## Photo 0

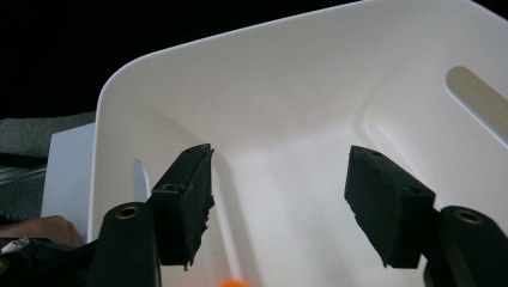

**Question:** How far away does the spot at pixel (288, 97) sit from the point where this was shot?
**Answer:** Its depth is about 24.3 cm.

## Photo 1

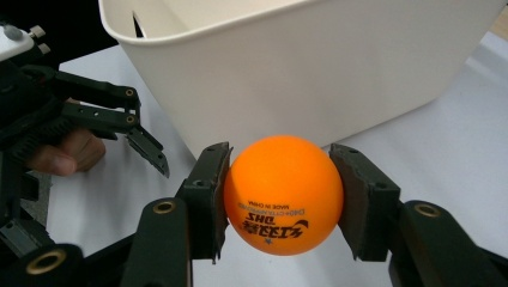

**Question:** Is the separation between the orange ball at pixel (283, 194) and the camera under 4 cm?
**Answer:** No

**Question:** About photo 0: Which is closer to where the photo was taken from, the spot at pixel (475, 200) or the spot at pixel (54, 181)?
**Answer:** Pretty sure it's the spot at pixel (475, 200).

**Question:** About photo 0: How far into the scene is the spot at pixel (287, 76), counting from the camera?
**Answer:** It's about 22.4 cm away.

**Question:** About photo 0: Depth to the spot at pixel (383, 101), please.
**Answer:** It's roughly 26.8 cm from the lens.

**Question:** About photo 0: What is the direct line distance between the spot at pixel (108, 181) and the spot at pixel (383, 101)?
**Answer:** Straight line: 25.7 cm.

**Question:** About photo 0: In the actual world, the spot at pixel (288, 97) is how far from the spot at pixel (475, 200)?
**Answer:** 18.1 cm or so.

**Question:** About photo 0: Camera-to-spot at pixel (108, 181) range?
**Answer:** Estimated at 13.0 cm.

